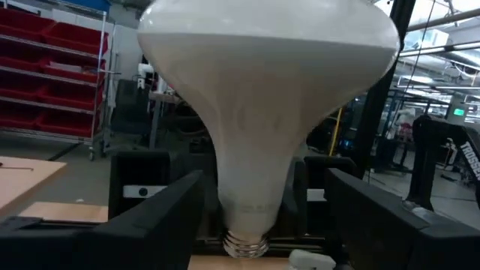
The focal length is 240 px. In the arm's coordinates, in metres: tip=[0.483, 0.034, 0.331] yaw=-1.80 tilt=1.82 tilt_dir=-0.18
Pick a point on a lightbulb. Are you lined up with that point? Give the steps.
Lightbulb: pixel (265, 61)
Going straight down, the gripper lands at: (254, 228)
Gap right in the image ≈ -0.010 m, ignoring height (the point only appears right of the landing spot because of the viewpoint)
Gap up in the image ≈ -0.034 m, ignoring height (the point only appears above the landing spot because of the viewpoint)
Image right, in the arm's axes = (cos(yaw), sin(yaw)) = (cos(-1.80), sin(-1.80)) = (-0.227, -0.974)
Image up, in the arm's axes = (-sin(yaw), cos(yaw)) = (0.974, -0.227)
Move = gap right · image right + gap up · image up = -0.010 · (-0.227, -0.974) + (-0.034) · (0.974, -0.227) = (-0.031, 0.017) m
Goal = tip + move = (0.483, 0.034) + (-0.031, 0.017) = (0.452, 0.051) m
Distance to move = √((-0.031)² + 0.017²) = 0.035 m
Lined up (within 0.02 m)? 0.035 ≥ 0.02, so no
